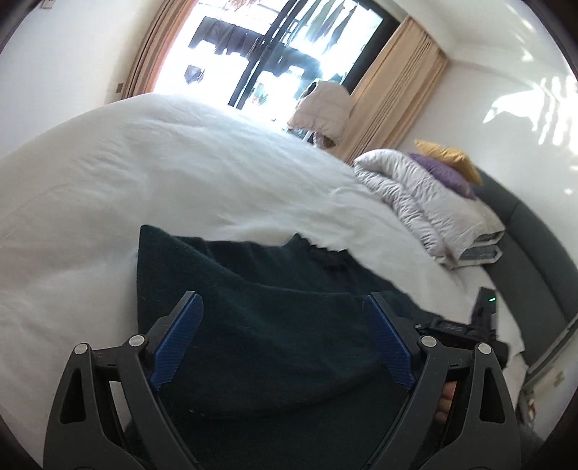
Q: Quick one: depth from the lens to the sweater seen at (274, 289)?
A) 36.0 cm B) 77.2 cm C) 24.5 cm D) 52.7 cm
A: C
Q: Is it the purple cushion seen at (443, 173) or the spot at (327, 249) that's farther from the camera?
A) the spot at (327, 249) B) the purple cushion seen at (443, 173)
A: B
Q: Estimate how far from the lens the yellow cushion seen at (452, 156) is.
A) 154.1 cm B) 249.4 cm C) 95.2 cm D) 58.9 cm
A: C
